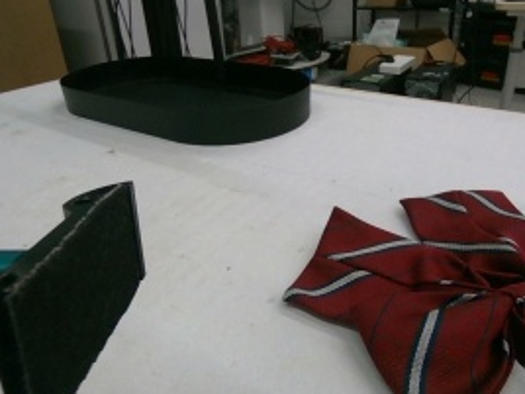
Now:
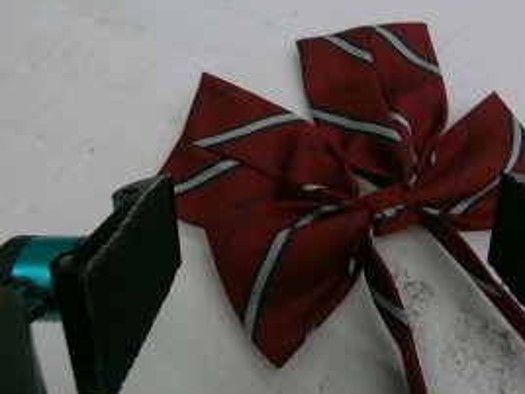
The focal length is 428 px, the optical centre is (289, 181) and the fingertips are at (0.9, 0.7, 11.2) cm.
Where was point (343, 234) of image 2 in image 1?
[492, 313]
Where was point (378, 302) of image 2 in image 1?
out of view
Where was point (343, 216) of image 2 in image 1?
[487, 300]
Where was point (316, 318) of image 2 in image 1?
out of view
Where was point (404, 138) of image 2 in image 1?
[519, 251]
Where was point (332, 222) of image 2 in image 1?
[477, 304]
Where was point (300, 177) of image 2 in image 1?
[434, 276]
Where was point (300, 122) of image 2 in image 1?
[420, 245]
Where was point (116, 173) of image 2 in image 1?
[252, 283]
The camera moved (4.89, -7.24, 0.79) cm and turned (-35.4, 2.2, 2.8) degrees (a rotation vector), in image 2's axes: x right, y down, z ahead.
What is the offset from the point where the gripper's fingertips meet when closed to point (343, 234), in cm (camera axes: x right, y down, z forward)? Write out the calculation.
Match in image 1: (492, 313)
Lens distortion: small
Corrected for the turn = (492, 313) rotated by (35.4, -2.2, -2.8) degrees = (474, 30)
Disparity in y = 30 - 234 = -204 px
Pixels from centre = 30 - 181 = -151 px
Depth = (focal length × move down - pixels from centre × move ahead) / disparity = (428 × (-7.24) - (-151) × 0.79) / (-204) = (-3098.72 - (-119.29)) / (-204) = -2979.43 / (-204) = 14.6 cm
Right of the camera = (x - centre x) × depth / focal length = (343 - 289) × 14.6 / 428 = 1.8 cm
Down from the camera = (y - centre y) × depth / focal length = (234 - 181) × 14.6 / 428 = 1.8 cm
From the fingertips = (right, down, depth) - fingertips = (1.8, 1.8, 14.6) - (0.9, 0.7, 11.2) = (0.9, 1.1, 3.4) cm
Between the fingers? no
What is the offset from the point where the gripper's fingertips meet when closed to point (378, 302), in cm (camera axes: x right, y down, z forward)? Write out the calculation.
Match in image 1: out of view, so can't triangulate
Depth ≈ 14.8 cm
Right of the camera = (x - centre x) × depth / focal length = (378 - 289) × 14.8 / 428 = 3.1 cm
Down from the camera = (y - centre y) × depth / focal length = (302 - 181) × 14.8 / 428 = 4.2 cm
From the fingertips = (right, down, depth) - fingertips = (3.1, 4.2, 14.8) - (0.9, 0.7, 11.2) = (2.2, 3.5, 3.6) cm
Between the fingers? no
